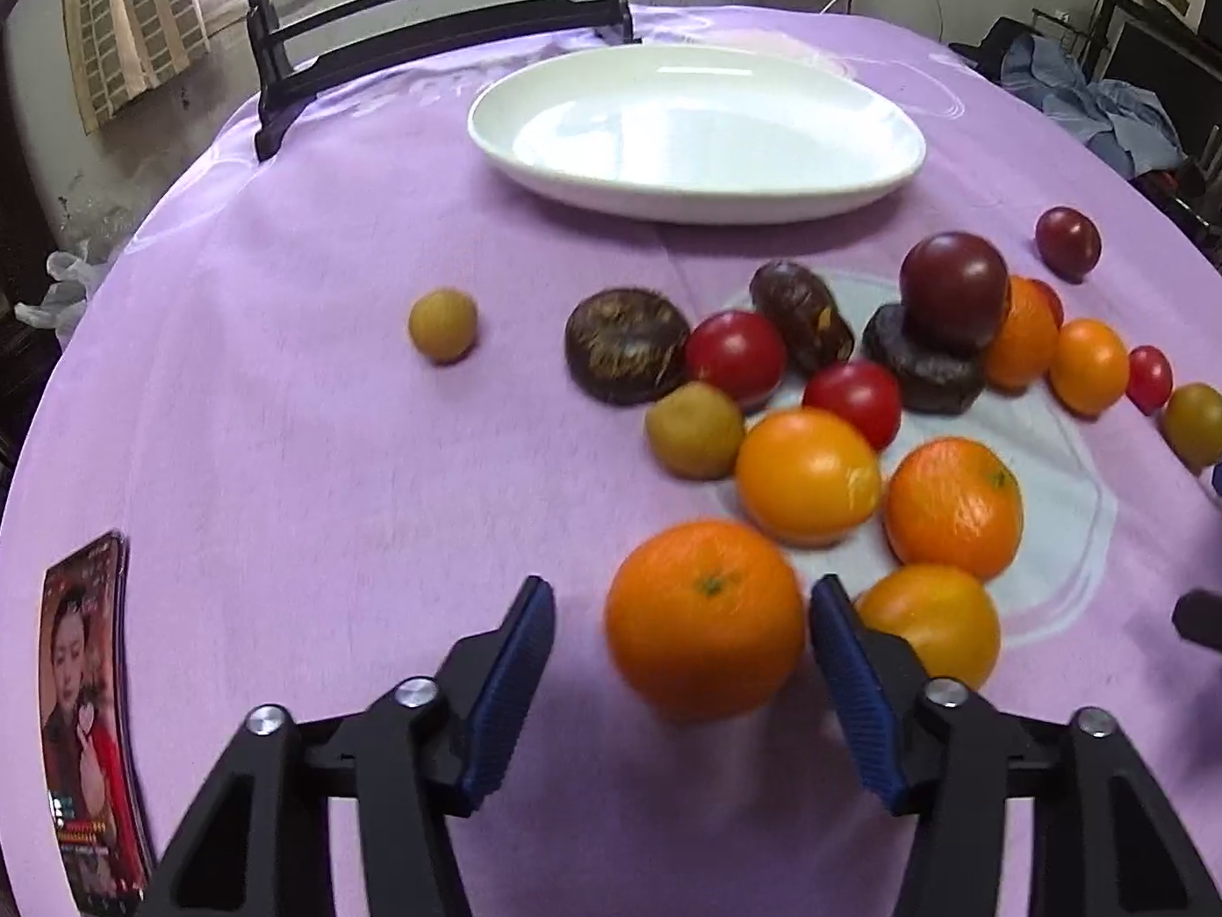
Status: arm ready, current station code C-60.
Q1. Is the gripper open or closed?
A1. The gripper is open.

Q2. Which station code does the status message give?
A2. The station code is C-60.

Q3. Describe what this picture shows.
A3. A black gripper with blue pads reaches toward an orange fruit on a purple tablecloth, with other small fruits, dark mushroom-like items, a white dish and a phone also on the table.

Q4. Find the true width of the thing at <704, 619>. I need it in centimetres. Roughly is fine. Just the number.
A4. 4

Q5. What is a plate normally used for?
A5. Holding or serving food.

